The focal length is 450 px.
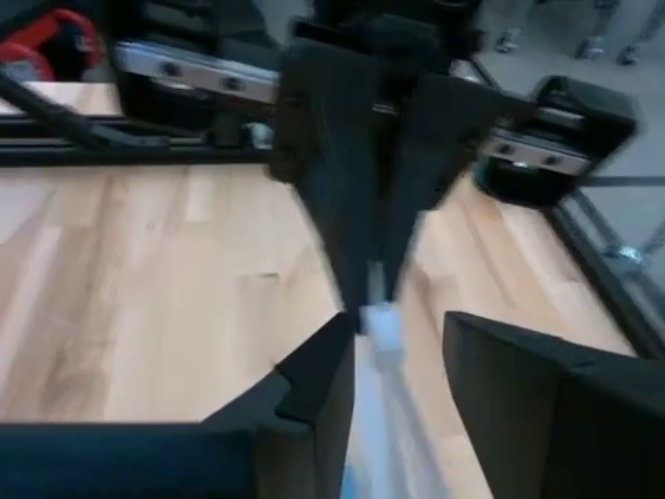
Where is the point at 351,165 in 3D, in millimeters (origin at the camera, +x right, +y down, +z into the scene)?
(6, -25, 131)

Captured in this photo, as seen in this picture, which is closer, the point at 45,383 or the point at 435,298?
the point at 45,383

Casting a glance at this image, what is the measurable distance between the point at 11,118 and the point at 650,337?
0.702 meters

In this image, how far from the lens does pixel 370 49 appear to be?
14.4 cm

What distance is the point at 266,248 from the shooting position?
0.445 meters

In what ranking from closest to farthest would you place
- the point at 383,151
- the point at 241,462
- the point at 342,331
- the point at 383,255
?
1. the point at 241,462
2. the point at 342,331
3. the point at 383,255
4. the point at 383,151

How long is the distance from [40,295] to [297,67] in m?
0.360

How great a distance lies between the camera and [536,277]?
450 millimetres

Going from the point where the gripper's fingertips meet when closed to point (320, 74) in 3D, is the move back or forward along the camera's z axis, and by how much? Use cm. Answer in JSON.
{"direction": "forward", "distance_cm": 2.4}

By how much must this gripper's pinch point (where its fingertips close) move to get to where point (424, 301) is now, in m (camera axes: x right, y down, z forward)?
(0.071, 0.030, 0.308)

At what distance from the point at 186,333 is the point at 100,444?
14.07 inches

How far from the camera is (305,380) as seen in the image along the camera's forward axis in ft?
0.226

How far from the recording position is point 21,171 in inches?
19.40

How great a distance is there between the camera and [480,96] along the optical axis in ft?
0.450

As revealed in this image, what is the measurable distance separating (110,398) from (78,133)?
0.297 meters

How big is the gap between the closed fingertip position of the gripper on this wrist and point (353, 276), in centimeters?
2.0

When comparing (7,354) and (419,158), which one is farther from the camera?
(7,354)

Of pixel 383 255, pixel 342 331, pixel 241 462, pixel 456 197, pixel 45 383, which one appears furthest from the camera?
pixel 456 197

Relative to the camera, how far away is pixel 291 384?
67 mm

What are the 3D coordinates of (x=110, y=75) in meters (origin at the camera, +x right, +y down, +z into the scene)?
(-0.074, -0.058, 0.153)

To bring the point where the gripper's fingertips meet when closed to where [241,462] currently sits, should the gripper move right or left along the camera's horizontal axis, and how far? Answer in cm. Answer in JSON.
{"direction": "left", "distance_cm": 2.3}

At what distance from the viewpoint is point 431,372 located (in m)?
0.367

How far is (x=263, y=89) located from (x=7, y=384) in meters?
0.315

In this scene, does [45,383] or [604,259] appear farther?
[604,259]

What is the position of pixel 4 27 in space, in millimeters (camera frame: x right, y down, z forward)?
(-1042, -710, 1476)

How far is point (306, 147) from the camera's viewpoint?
0.510 feet

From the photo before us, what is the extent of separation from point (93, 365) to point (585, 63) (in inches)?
124.24
